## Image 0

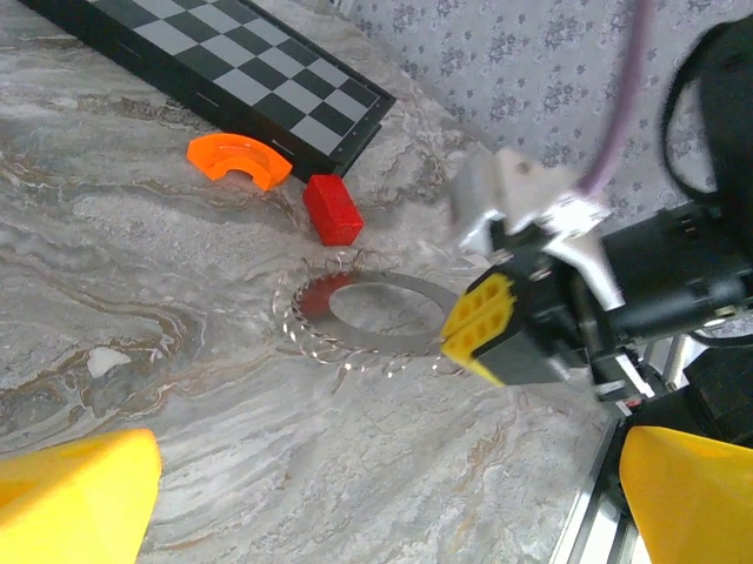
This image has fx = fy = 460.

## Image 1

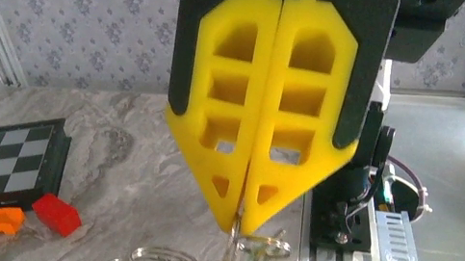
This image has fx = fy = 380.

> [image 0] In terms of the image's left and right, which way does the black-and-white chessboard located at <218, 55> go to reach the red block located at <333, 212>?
right
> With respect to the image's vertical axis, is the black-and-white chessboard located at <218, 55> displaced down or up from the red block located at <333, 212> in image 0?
up
